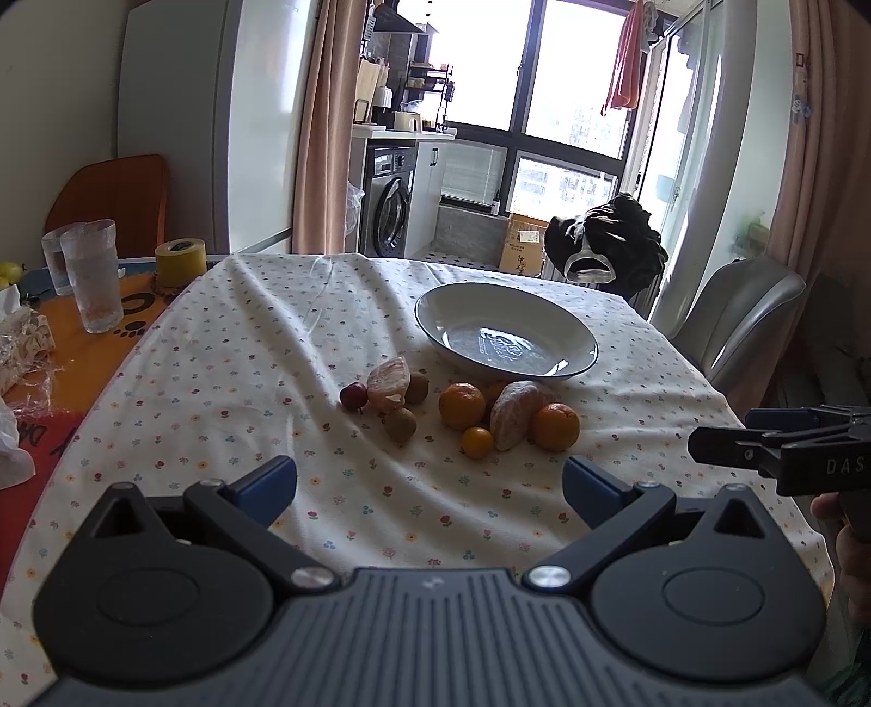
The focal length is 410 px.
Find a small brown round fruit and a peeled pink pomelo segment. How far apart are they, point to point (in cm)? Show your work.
Small brown round fruit: pixel (400, 423), depth ≈ 30.6 cm
Peeled pink pomelo segment: pixel (388, 381), depth ≈ 32.8 cm
Offset across the image ≈ 3.3 cm
Depth offset = 32.8 - 30.6 = 2.2 cm
Total distance = √(offset across the image² + depth offset²) = √(3.3² + 2.2²) = 4.0 cm
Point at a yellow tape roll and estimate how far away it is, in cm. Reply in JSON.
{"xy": [179, 259], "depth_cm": 46.6}
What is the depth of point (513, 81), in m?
2.303
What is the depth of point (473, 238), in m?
2.843
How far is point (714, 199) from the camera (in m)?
1.043
